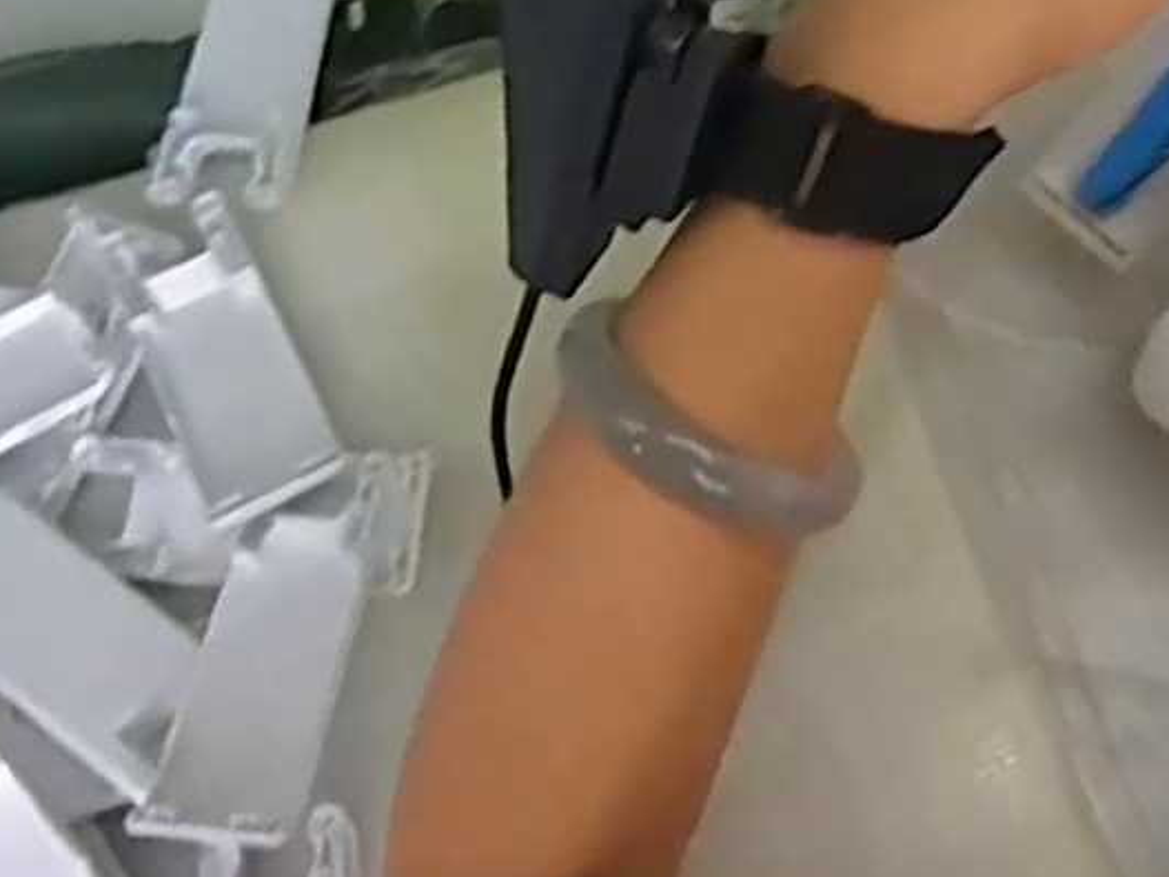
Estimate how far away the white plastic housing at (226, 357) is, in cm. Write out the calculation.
Opposite edges: (194, 200), (325, 480)
Physical size ~ 8.7 cm
Size in the image = sqrt((325 - 194)**2 + (480 - 200)**2) = 309 px
Focal length ~ 1340 px
Distance from the camera = focal length * physical size / size in the image = 1340 * 8.7 / 309 = 37.7 cm
